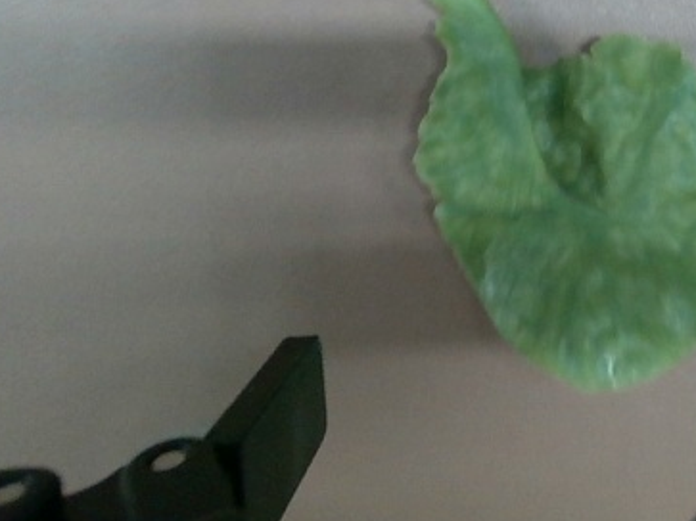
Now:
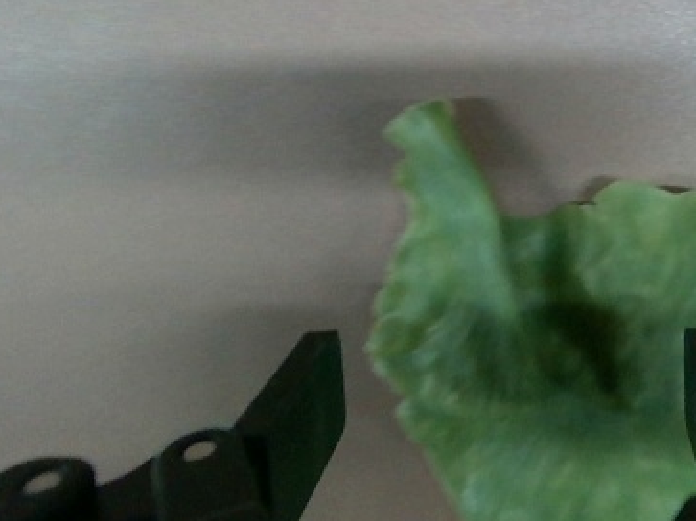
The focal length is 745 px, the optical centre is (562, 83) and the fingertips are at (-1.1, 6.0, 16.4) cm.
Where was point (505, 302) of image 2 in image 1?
[521, 126]
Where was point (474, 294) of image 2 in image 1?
[498, 116]
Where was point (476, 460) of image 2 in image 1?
[494, 253]
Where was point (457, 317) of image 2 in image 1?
[484, 134]
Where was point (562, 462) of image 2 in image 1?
[562, 250]
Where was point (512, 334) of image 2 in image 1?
[526, 151]
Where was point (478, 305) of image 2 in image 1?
[501, 124]
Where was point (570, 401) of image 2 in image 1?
[569, 203]
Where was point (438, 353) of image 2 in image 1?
[469, 163]
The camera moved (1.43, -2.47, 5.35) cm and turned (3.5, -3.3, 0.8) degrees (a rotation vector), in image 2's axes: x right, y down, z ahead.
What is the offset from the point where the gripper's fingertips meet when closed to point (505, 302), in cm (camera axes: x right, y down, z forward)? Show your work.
Same point in image 1: (521, 126)
Lens distortion: small
Corrected for the turn = (521, 126) rotated by (-3.5, 3.3, -0.8) degrees = (565, 172)
Parallax in y = 172 - 302 = -130 px
Pixels from centre = 172 - 83 = 89 px
Depth = (focal length × move down - pixels from centre × move ahead) / parallax = (745 × (-2.47) - 89 × 5.35) / (-130) = (-1840.15 - 476.15) / (-130) = -2316.3 / (-130) = 17.8 cm
Right of the camera = (x - centre x) × depth / focal length = (505 - 562) × 17.8 / 745 = -1.4 cm
Down from the camera = (y - centre y) × depth / focal length = (302 - 83) × 17.8 / 745 = 5.2 cm
From the fingertips = (right, down, depth) - fingertips = (-1.4, 5.2, 17.8) - (-1.1, 6.0, 16.4) = (-0.3, -0.8, 1.4) cm
Between the fingers? maybe
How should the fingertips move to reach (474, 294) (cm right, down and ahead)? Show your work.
Same point in image 1: (498, 116)
Lens distortion: small
Corrected for the turn = (498, 116) rotated by (-3.5, 3.3, -0.8) degrees = (542, 162)
Parallax in y = 162 - 294 = -132 px
Pixels from centre = 162 - 83 = 79 px
Depth = (focal length × move down - pixels from centre × move ahead) / parallax = (745 × (-2.47) - 79 × 5.35) / (-132) = (-1840.15 - 422.65) / (-132) = -2262.8 / (-132) = 17.1 cm
Right of the camera = (x - centre x) × depth / focal length = (474 - 562) × 17.1 / 745 = -2.0 cm
Down from the camera = (y - centre y) × depth / focal length = (294 - 83) × 17.1 / 745 = 4.8 cm
From the fingertips = (right, down, depth) - fingertips = (-2.0, 4.8, 17.1) - (-1.1, 6.0, 16.4) = (-0.9, -1.2, 0.7) cm
Between the fingers? maybe
